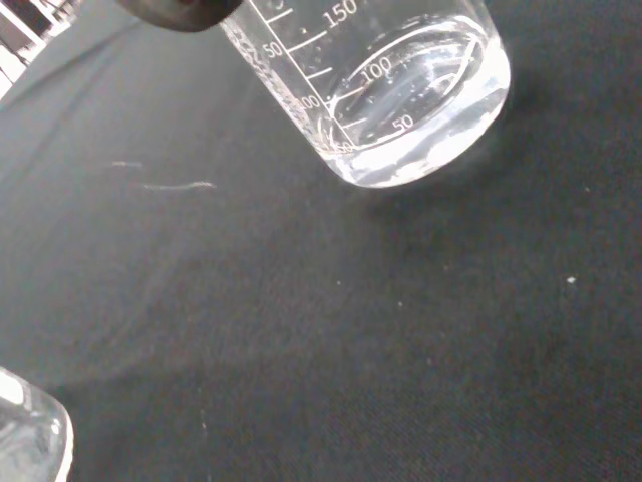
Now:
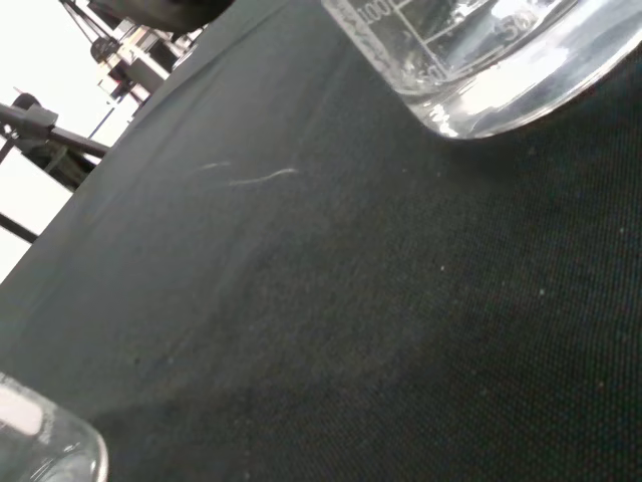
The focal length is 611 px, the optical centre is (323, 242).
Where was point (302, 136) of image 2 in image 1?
[215, 152]
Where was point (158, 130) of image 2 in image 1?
[46, 109]
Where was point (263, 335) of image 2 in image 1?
[201, 325]
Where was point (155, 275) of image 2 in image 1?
[80, 266]
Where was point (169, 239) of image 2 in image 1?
[87, 232]
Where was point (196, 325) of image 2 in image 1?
[134, 314]
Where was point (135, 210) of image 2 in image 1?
[38, 196]
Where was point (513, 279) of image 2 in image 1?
[384, 294]
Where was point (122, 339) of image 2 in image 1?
[56, 324]
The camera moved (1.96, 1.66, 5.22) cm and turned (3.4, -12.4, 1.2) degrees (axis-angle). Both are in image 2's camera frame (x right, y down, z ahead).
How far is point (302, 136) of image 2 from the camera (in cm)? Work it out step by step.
In image 1: (215, 152)
Lens distortion: small
Without the rotation = (215, 152) rotated by (-3.4, 12.4, -1.2) degrees = (347, 191)
Disparity in y = 191 - 136 = 55 px
Pixels from centre = 191 - 242 = -51 px
Depth = (focal length * move down - pixels from centre * move ahead) / disparity = (611 * 1.66 - (-51) * 5.22) / 55 = (1014.26 - (-266.22)) / 55 = 1280.48 / 55 = 23.3 cm
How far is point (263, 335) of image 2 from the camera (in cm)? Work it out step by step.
In image 1: (201, 325)
Lens distortion: small
Without the rotation = (201, 325) rotated by (-3.4, 12.4, -1.2) degrees = (336, 362)
Disparity in x = 336 - 263 = 73 px
Pixels from centre = 336 - 323 = 13 px
Depth = (focal length * move right - pixels from centre * move ahead) / disparity = (611 * 1.96 - 13 * 5.22) / 73 = (1197.56 - 67.86) / 73 = 1129.7 / 73 = 15.5 cm
